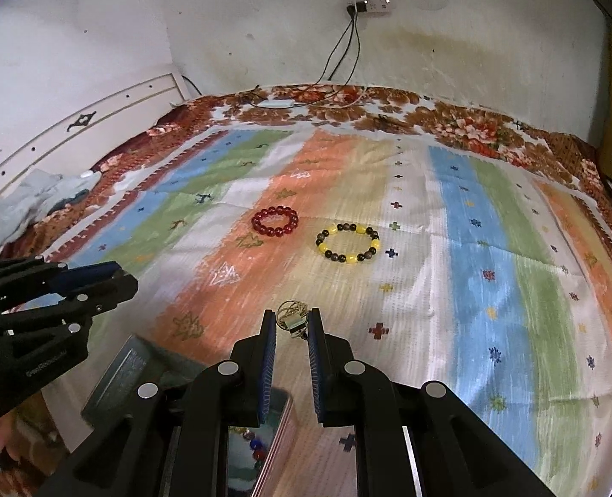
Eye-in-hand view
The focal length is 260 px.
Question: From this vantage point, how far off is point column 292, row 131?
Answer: That's 0.704 m.

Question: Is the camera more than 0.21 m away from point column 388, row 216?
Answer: Yes.

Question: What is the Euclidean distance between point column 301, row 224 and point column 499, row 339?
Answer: My estimate is 0.308 m.

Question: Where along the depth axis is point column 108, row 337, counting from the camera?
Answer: It's roughly 0.230 m from the lens.

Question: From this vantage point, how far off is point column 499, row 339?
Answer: Approximately 0.220 m.

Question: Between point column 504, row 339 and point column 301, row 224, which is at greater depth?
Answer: Point column 301, row 224 is more distant.

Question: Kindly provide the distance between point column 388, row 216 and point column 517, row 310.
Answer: About 0.233 m apart.

